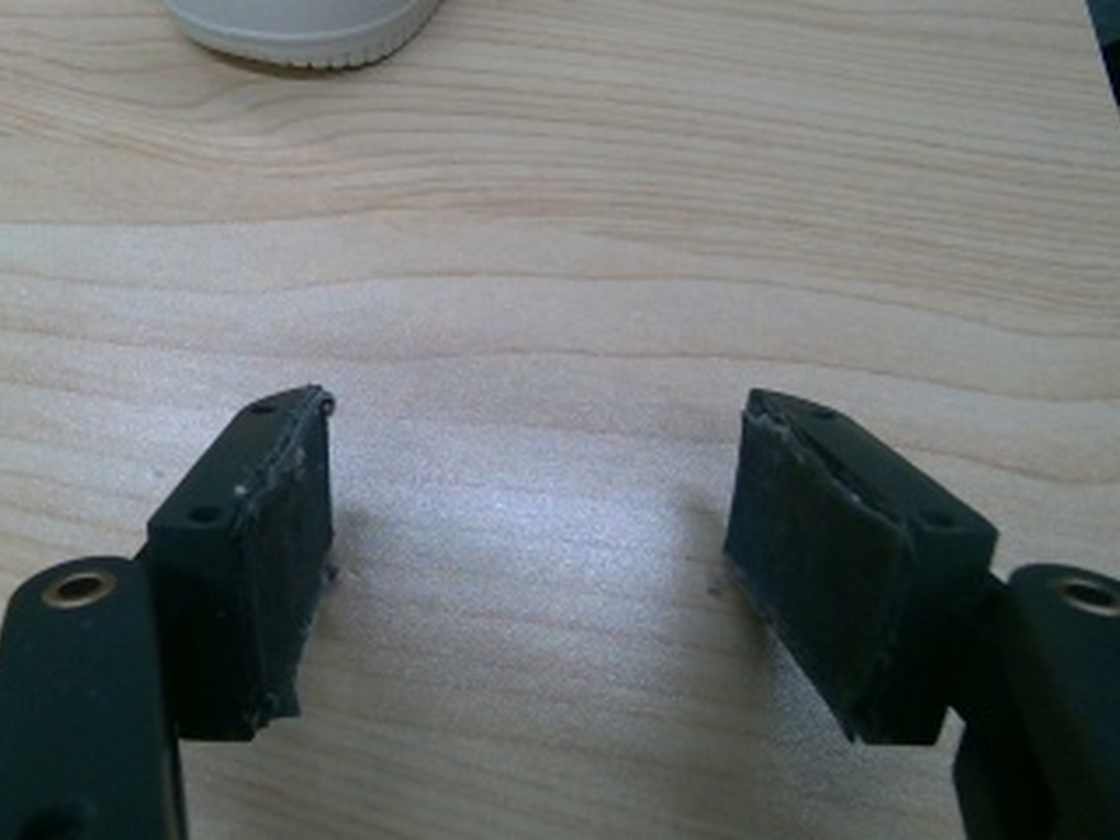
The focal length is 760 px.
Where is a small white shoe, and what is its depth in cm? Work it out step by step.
Location: (288, 43)
Edge pixels: (190, 35), (411, 35)
Span in the image = 411 - 190 = 221 px
Real span ≈ 4.5 cm
Distance from the camera = focal length × real span / span in the image = 760 × 4.5 / 221 = 15.5 cm
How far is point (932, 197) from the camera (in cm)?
14.3
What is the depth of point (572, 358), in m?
0.124
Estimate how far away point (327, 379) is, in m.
0.122
